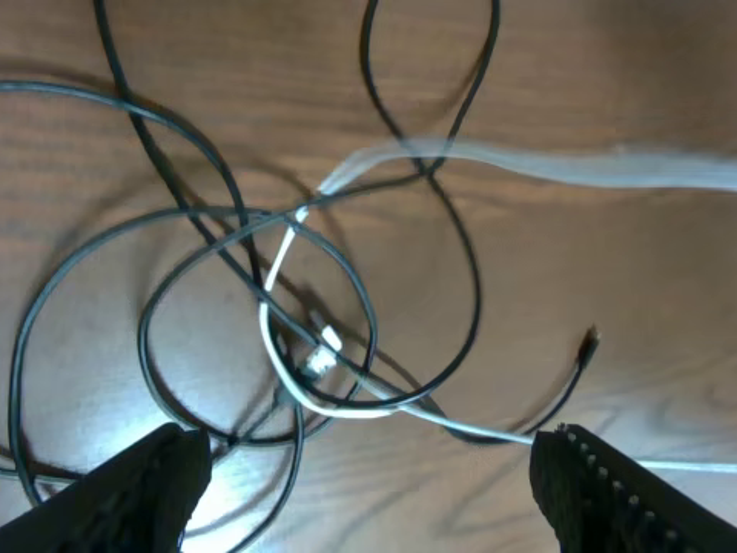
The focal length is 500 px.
For the log: distance between pixel 613,80 and pixel 618,523, in millimetres? Reply in plain English.
Measured in 3D, the distance from pixel 613,80 to pixel 618,523 is 399 millimeters.

Which is the more faraway one, pixel 613,80 or pixel 378,205? Reply in plain English.
Depth comparison of pixel 613,80 and pixel 378,205: the farther is pixel 613,80.

Is pixel 439,125 more in the foreground than pixel 691,25?
yes

what depth is pixel 618,523 at
[millimetres] Reply in plain English.
Pixel 618,523 has a depth from the camera of 71 millimeters.

